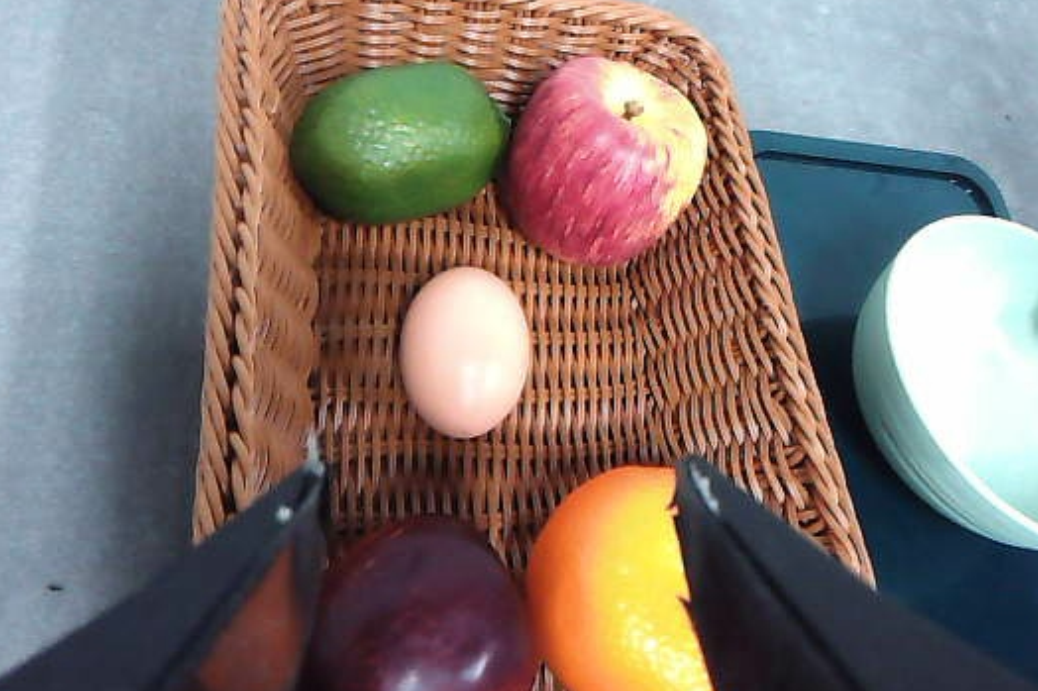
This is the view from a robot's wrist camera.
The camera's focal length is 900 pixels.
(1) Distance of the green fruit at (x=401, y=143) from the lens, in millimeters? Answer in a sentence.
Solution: The camera is separated from the green fruit at (x=401, y=143) by 303 mm.
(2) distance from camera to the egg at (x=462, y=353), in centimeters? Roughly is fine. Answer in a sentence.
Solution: In this image, the depth of the egg at (x=462, y=353) is roughly 29 cm.
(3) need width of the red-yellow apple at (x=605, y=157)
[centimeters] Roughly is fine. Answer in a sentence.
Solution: The true width of the red-yellow apple at (x=605, y=157) is 7 cm.
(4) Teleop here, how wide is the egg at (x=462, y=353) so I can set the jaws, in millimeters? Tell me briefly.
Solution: The estimated width of the egg at (x=462, y=353) is 44 mm.
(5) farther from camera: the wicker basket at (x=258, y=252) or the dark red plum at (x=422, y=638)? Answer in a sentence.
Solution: Between the wicker basket at (x=258, y=252) and the dark red plum at (x=422, y=638), the one lying at greater depth is the wicker basket.
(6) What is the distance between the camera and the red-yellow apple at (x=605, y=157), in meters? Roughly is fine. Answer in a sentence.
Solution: The camera sees the red-yellow apple at (x=605, y=157) at a depth of 0.31 m.
